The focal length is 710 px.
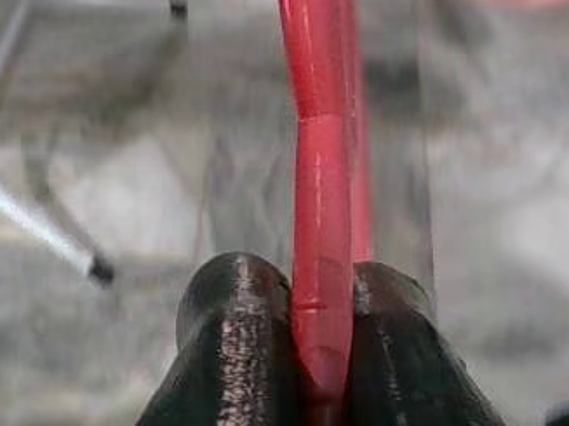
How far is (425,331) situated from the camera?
70 millimetres

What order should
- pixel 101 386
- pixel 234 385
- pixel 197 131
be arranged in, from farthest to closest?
1. pixel 197 131
2. pixel 101 386
3. pixel 234 385

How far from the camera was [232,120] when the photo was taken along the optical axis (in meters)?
1.04

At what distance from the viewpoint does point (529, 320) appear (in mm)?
846

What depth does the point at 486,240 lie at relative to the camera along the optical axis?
905 millimetres

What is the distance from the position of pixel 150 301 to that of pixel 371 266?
2.782ft

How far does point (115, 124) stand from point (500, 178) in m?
0.56

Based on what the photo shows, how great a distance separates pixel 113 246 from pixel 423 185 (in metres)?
0.43

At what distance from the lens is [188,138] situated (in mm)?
1032

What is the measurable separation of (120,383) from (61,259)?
0.669 feet

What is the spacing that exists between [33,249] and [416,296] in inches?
37.59

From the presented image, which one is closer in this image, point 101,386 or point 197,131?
point 101,386

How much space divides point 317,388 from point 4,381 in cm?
89.7

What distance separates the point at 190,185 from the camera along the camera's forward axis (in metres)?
0.99

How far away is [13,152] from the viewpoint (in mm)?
1054

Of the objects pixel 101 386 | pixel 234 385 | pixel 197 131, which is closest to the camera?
pixel 234 385

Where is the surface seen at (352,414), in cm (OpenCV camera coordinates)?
(0.6, 2.0, 6.7)

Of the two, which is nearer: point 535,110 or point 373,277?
point 373,277

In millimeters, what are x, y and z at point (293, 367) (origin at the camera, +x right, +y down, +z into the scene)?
(1, 15, 67)

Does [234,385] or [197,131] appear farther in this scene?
[197,131]

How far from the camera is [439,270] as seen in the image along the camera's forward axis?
0.89 meters

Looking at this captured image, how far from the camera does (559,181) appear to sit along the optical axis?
94.0 centimetres

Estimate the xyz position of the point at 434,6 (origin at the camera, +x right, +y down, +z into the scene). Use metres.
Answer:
(0.232, -0.323, 1.122)
